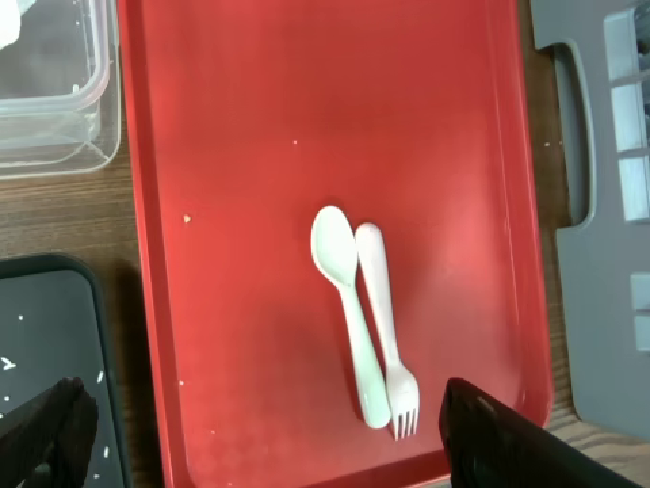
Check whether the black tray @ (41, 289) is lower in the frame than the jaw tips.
No.
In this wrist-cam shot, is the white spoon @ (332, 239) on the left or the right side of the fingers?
From what I can see, right.
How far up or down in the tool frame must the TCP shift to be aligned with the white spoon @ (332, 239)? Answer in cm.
It's 5.5 centimeters down in the gripper's frame.
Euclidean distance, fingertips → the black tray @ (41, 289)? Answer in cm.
That's about 20.8 centimeters.
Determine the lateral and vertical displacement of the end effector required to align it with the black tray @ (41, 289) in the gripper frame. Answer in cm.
You'd move 13.3 centimeters left and 6.3 centimeters down.
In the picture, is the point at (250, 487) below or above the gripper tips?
The point at (250, 487) appears below the gripper tips in the picture.
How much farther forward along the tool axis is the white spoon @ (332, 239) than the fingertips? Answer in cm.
19.8 centimeters ahead.
